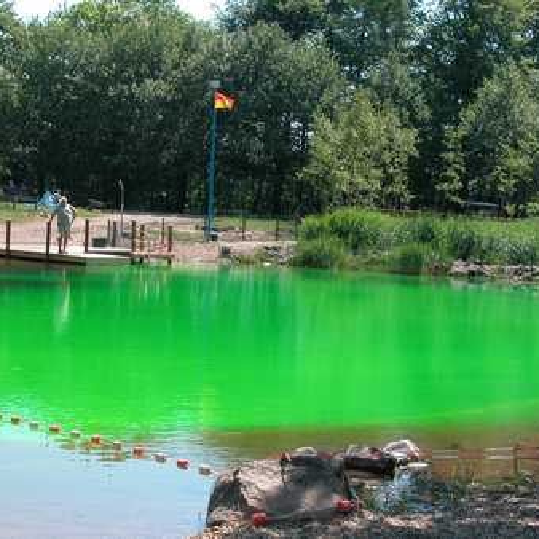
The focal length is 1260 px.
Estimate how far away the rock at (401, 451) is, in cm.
1243.4
